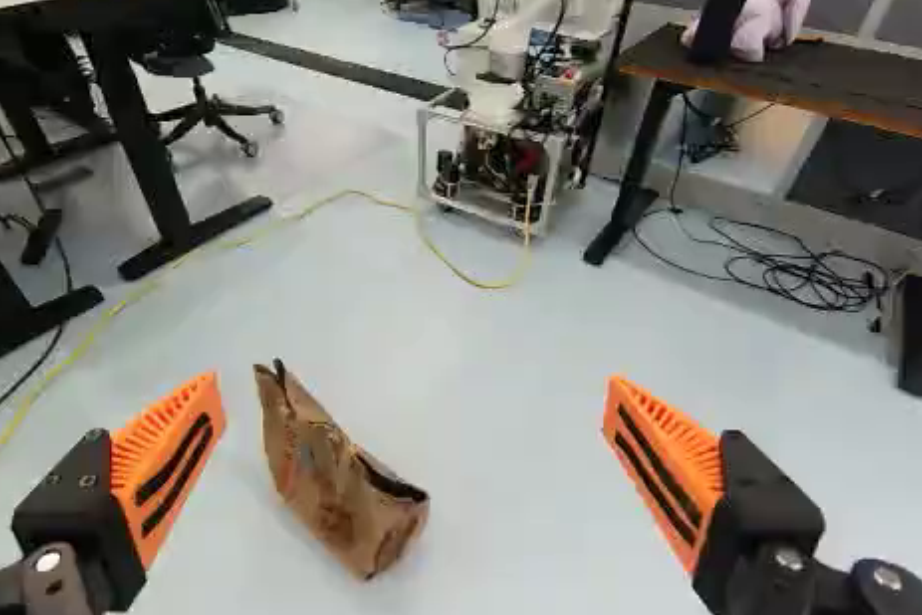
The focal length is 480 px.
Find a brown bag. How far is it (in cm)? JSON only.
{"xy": [341, 492], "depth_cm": 80.6}
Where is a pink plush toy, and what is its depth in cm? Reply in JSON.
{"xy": [775, 10], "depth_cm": 122.0}
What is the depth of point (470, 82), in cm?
150.2
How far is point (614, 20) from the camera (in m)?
1.52
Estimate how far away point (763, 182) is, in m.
1.75
